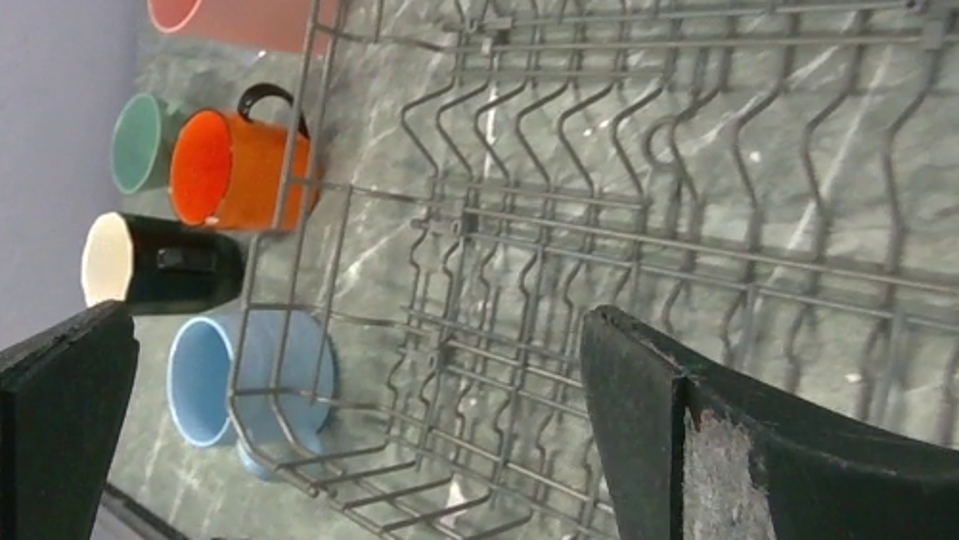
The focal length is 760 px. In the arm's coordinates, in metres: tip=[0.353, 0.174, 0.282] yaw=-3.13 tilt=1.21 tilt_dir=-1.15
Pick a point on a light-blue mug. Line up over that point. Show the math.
Light-blue mug: pixel (249, 380)
Where the gripper would land: (808, 331)
Gap right in the image ≈ -0.323 m
Gap up in the image ≈ -0.032 m
Image right, in the arm's axes = (cos(yaw), sin(yaw)) = (cos(-3.13), sin(-3.13)) = (-1.000, -0.012)
Image up, in the arm's axes = (-sin(yaw), cos(yaw)) = (0.012, -1.000)
Move = gap right × image right + gap up × image up = -0.323 × (-1.000, -0.012) + (-0.032) × (0.012, -1.000) = (0.323, 0.036) m
Target = tip + move = (0.353, 0.174) + (0.323, 0.036) = (0.676, 0.210) m
Distance to move = √(0.323² + 0.036²) = 0.325 m
Lined up already (within 0.02 m)? 0.325 ≥ 0.02, so no
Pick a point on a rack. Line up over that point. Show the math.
Rack: pixel (659, 119)
Where the gripper would land: (808, 331)
Gap right in the image ≈ -0.063 m
Gap up in the image ≈ 0.110 m
Image right, in the arm's axes = (cos(yaw), sin(yaw)) = (cos(-3.13), sin(-3.13)) = (-1.000, -0.012)
Image up, in the arm's axes = (-sin(yaw), cos(yaw)) = (0.012, -1.000)
Move = gap right × image right + gap up × image up = -0.063 × (-1.000, -0.012) + 0.110 × (0.012, -1.000) = (0.064, -0.109) m
Target = tip + move = (0.353, 0.174) + (0.064, -0.109) = (0.417, 0.065) m
Distance to move = √(0.064² + (-0.109)²) = 0.126 m
Lined up already (within 0.02 m)? 0.126 ≥ 0.02, so no
